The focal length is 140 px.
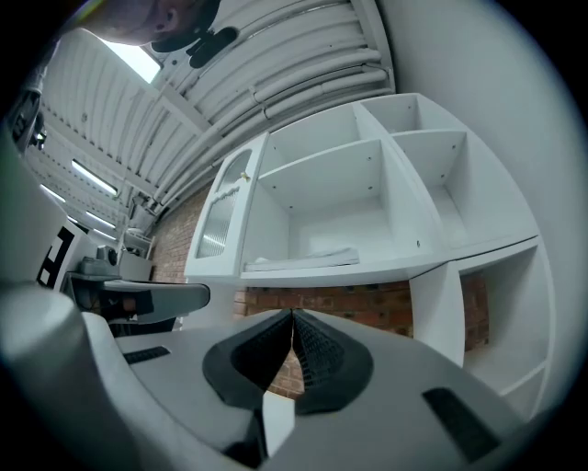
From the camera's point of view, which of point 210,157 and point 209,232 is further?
point 210,157

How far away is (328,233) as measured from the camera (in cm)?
51.3

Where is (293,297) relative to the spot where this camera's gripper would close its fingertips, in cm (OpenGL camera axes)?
(1.2, -19.5, -44.7)

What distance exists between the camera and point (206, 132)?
39.57 inches

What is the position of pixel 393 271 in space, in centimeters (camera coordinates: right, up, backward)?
(16.7, -5.6, -19.9)

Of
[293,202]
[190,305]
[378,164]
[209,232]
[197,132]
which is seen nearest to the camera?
[190,305]

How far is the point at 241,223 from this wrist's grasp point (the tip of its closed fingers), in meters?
0.296

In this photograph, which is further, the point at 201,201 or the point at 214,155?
the point at 201,201

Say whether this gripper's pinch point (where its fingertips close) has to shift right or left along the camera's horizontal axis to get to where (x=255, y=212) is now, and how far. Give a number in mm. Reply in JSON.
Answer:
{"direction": "left", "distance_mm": 104}

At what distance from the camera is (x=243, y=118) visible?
0.987 meters

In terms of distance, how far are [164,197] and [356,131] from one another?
8.392ft

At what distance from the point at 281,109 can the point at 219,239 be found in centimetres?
112.6

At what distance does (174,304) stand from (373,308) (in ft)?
1.741

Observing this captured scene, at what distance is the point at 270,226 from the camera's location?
47.1cm

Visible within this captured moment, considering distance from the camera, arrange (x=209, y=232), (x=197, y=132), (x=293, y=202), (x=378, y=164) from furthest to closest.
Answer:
1. (x=197, y=132)
2. (x=293, y=202)
3. (x=209, y=232)
4. (x=378, y=164)

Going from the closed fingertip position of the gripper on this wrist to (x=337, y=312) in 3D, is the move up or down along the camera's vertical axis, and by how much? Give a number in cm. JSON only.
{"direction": "down", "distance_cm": 21.7}

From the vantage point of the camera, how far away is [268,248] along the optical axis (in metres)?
0.438

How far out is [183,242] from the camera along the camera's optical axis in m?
1.262

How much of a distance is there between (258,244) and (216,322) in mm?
401

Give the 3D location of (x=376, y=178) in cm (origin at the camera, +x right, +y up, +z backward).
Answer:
(27.6, 19.6, -40.1)

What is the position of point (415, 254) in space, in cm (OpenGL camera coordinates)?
(25.9, -3.5, -23.7)

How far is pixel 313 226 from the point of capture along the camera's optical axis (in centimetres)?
55.1

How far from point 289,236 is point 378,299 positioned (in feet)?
1.348

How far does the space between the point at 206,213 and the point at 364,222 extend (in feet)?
1.971

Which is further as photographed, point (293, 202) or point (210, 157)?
point (210, 157)

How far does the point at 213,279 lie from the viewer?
0.400m

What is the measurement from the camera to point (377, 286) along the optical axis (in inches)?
16.85
